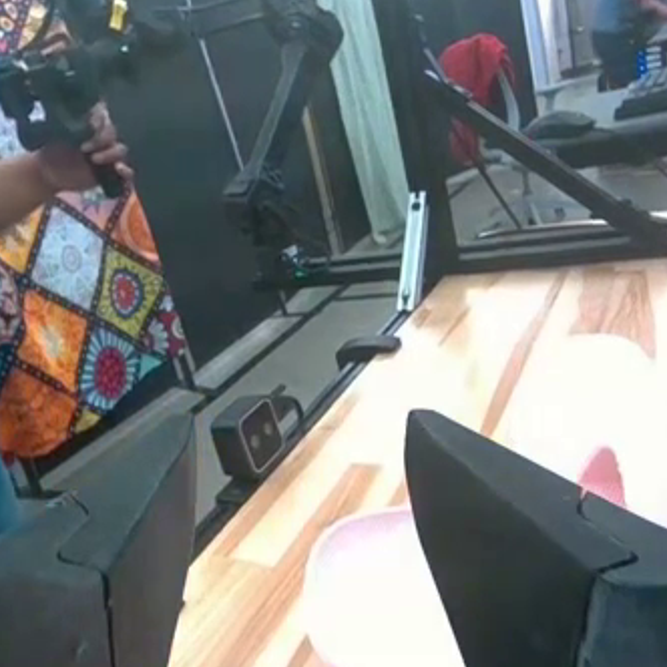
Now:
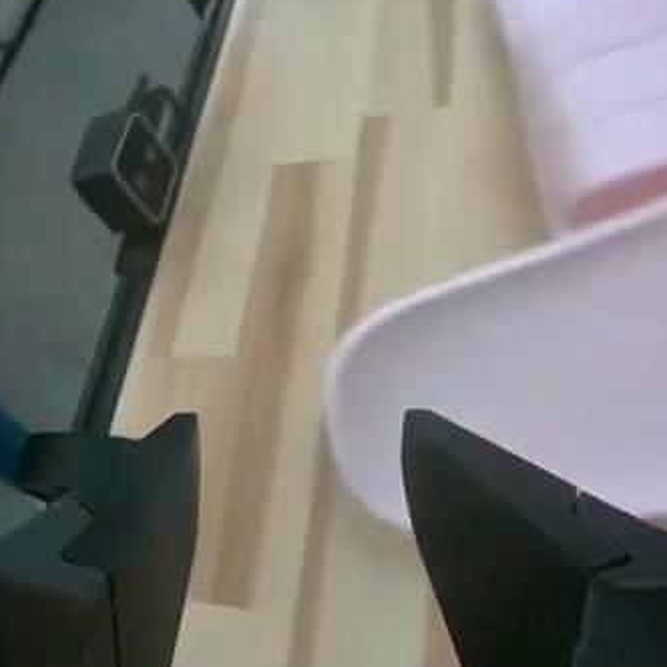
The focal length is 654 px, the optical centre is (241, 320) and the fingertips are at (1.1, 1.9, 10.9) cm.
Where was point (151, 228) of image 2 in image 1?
[252, 477]
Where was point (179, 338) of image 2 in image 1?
[240, 548]
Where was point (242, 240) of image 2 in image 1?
[309, 500]
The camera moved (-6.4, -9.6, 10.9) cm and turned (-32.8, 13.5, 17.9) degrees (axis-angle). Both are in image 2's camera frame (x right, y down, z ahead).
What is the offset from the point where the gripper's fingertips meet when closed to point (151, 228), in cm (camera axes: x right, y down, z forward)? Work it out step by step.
Match in image 1: (252, 477)
Lens distortion: small
Corrected for the turn = (252, 477) rotated by (32.8, -13.5, -17.9) degrees = (81, 109)
Shift in y = 109 − 228 = -119 px
Pixels from centre = 109 − 320 = -211 px
Depth = (focal length × move down − pixels from centre × move ahead) / shift = (654 × (-9.6) − (-211) × 10.9) / (-119) = (-6278.4 − (-2299.9)) / (-119) = -3978.5 / (-119) = 33.4 cm
Right of the camera = (x − centre x) × depth / focal length = (151 − 241) × 33.4 / 654 = -4.6 cm
Down from the camera = (y − centre y) × depth / focal length = (228 − 320) × 33.4 / 654 = -4.7 cm
Offset = (right, down, depth) − fingertips = (-4.6, -4.7, 33.4) − (1.1, 1.9, 10.9) = (-5.7, -6.6, 22.5) cm
Is that point where the fingertips would close? no
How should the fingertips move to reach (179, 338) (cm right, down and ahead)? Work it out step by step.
Match in image 1: (240, 548)
Lens distortion: small
Corrected for the turn = (240, 548) rotated by (32.8, -13.5, -17.9) degrees = (95, 181)
Shift in y = 181 − 338 = -157 px
Pixels from centre = 181 − 320 = -139 px
Depth = (focal length × move down − pixels from centre × move ahead) / shift = (654 × (-9.6) − (-139) × 10.9) / (-157) = (-6278.4 − (-1515.1)) / (-157) = -4763.3 / (-157) = 30.3 cm
Right of the camera = (x − centre x) × depth / focal length = (179 − 241) × 30.3 / 654 = -2.9 cm
Down from the camera = (y − centre y) × depth / focal length = (338 − 320) × 30.3 / 654 = 0.8 cm
Offset = (right, down, depth) − fingertips = (-2.9, 0.8, 30.3) − (1.1, 1.9, 10.9) = (-4.0, -1.1, 19.4) cm
Is that point where the fingertips would close? no
